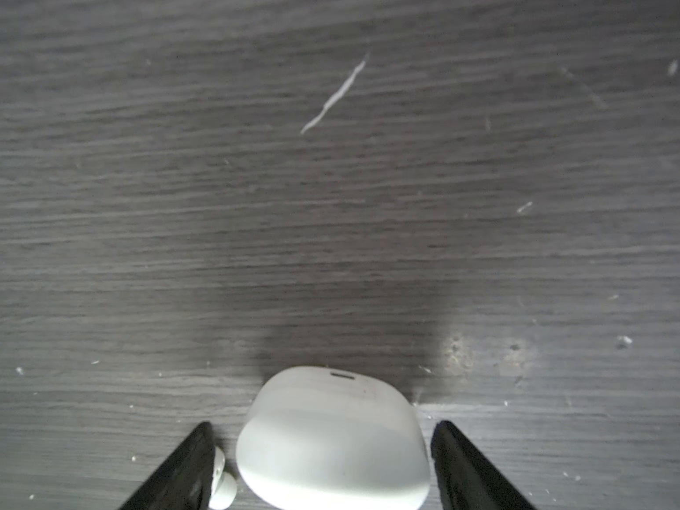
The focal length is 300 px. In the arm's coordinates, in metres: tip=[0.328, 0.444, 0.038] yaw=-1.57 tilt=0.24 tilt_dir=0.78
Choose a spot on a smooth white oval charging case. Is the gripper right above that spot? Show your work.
Smooth white oval charging case: at (332, 446)
Going straight down, the gripper lands at: (322, 437)
Error right in the picture ≈ 0.004 m
Error up in the picture ≈ 0.005 m, after correcting for the viewing angle (in raw pixels, the point is below the landing spot)
Picture right, in the arm's axes = (cos(yaw), sin(yaw)) = (cos(-1.57), sin(-1.57)) = (0.001, -1.000)
Picture up, in the arm's axes = (-sin(yaw), cos(yaw)) = (1.000, 0.001)
Move = error right * picture right + error up * picture up = 0.004 * (0.001, -1.000) + 0.005 * (1.000, 0.001) = (0.005, -0.004) m
New position = tip + move = (0.328, 0.444) + (0.005, -0.004) = (0.333, 0.440) m
Length of the move = sqrt(0.005^2 + (-0.004)^2) = 0.006 m
Lined up (within 0.02 m)? 0.006 < 0.02, so yes
